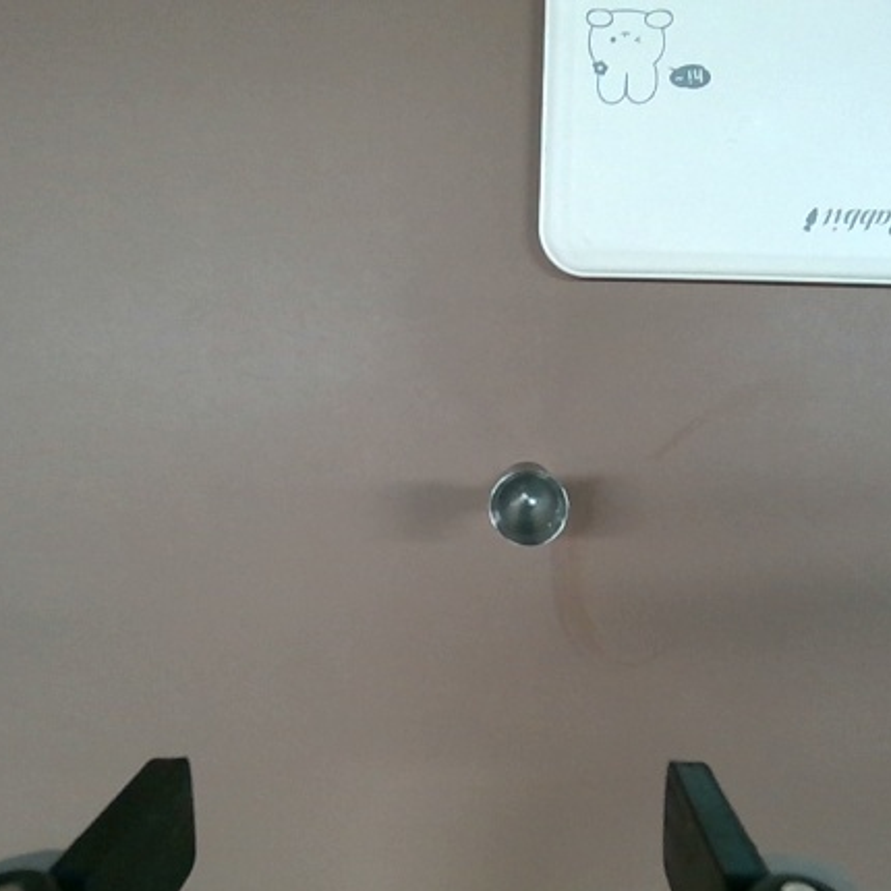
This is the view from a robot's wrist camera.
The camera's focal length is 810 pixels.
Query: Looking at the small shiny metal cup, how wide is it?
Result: 0.051 metres
